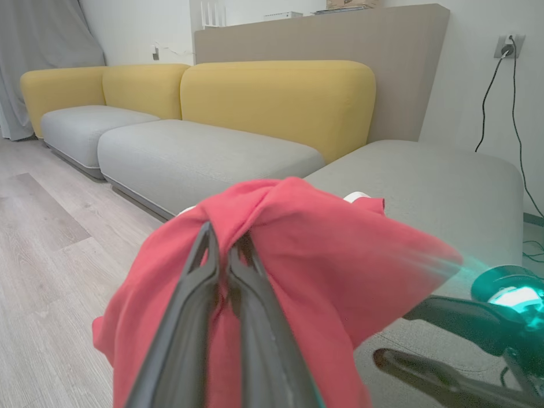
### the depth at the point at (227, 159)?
That's 1.03 m.

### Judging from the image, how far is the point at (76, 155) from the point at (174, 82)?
About 0.81 m.

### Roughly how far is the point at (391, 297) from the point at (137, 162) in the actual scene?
Looks like 1.31 m.

